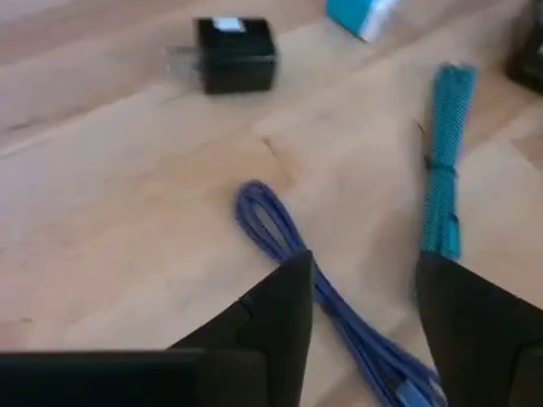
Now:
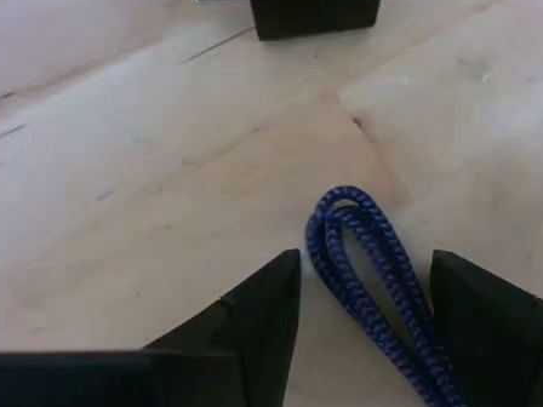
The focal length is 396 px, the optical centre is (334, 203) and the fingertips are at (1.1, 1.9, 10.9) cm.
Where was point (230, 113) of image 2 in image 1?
[188, 135]
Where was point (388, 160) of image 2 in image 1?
[283, 162]
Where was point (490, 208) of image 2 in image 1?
[339, 191]
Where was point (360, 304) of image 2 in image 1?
[268, 243]
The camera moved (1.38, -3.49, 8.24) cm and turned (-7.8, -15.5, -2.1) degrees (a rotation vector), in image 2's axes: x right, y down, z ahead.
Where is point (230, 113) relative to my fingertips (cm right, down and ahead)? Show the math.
In image 1: (188, 135)
Lens distortion: small
With the camera's turn undone = (188, 135) rotated by (7.8, 15.5, 2.1) degrees = (302, 80)
Shift in x = 302 − 230 = 72 px
Pixels from centre = 302 − 334 = -32 px
Depth = (focal length × move right − pixels from centre × move ahead) / shift = (396 × 1.38 − (-32) × 8.24) / 72 = (546.48 − (-263.68)) / 72 = 810.16 / 72 = 11.3 cm
Right of the camera = (x − centre x) × depth / focal length = (230 − 334) × 11.3 / 396 = -3.0 cm
Down from the camera = (y − centre y) × depth / focal length = (113 − 203) × 11.3 / 396 = -2.6 cm
From the fingertips = (right, down, depth) − fingertips = (-3.0, -2.6, 11.3) − (1.1, 1.9, 10.9) = (-4.1, -4.5, 0.4) cm
Is that point where the fingertips would close? no
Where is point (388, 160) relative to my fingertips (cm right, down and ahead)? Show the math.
In image 1: (283, 162)
Lens distortion: small
With the camera's turn undone = (283, 162) rotated by (7.8, 15.5, 2.1) degrees = (394, 106)
Shift in y = 106 − 160 = -54 px
Pixels from centre = 106 − 203 = -97 px
Depth = (focal length × move down − pixels from centre × move ahead) / shift = (396 × (-3.49) − (-97) × 8.24) / (-54) = (-1382.04 − (-799.28)) / (-54) = -582.76 / (-54) = 10.8 cm
Right of the camera = (x − centre x) × depth / focal length = (388 − 334) × 10.8 / 396 = 1.5 cm
Down from the camera = (y − centre y) × depth / focal length = (160 − 203) × 10.8 / 396 = -1.2 cm
From the fingertips = (right, down, depth) − fingertips = (1.5, -1.2, 10.8) − (1.1, 1.9, 10.9) = (0.4, -3.1, -0.1) cm
Is that point where the fingertips would close? no
